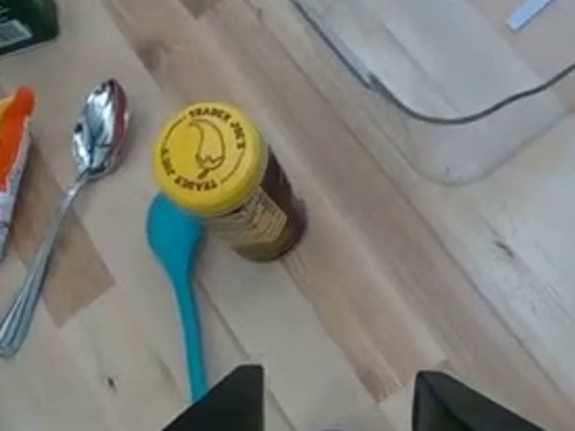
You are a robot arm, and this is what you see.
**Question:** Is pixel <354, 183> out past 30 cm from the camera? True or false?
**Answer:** True

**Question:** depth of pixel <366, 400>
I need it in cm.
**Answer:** 35.3 cm

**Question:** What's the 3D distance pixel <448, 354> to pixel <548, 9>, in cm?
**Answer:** 20.3 cm

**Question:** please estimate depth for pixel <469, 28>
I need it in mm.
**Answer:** 403 mm

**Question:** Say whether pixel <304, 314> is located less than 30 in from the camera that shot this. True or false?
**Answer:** True

